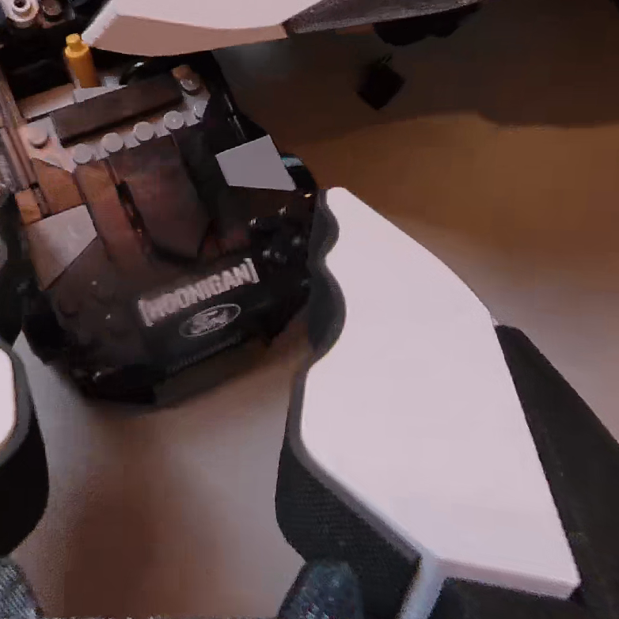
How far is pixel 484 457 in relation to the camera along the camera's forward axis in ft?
0.260

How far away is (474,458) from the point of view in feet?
0.260

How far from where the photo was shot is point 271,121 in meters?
0.186

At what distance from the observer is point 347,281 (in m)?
0.102

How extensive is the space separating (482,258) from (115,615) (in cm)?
14.0

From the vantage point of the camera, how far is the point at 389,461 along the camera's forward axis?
7.7cm

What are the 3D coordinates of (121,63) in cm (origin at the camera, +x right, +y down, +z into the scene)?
(-4.8, -6.4, 15.4)

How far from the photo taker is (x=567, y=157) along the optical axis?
21.7 cm

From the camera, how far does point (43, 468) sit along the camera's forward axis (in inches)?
3.11

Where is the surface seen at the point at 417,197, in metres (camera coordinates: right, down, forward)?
(0.031, -0.034, 0.199)

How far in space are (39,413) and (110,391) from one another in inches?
0.96

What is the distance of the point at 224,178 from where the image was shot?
5.74 inches

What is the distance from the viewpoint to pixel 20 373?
0.076 metres

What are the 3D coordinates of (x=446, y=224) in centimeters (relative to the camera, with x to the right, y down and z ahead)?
(3.9, -2.6, 20.0)
